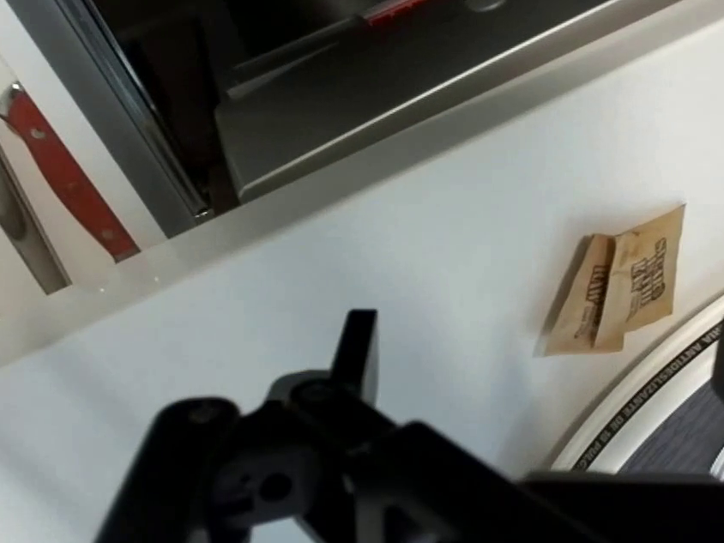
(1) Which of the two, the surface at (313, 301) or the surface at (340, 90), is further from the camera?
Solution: the surface at (340, 90)
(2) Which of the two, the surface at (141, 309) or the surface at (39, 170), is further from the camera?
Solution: the surface at (39, 170)
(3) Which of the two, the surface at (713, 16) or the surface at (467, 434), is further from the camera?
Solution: the surface at (467, 434)
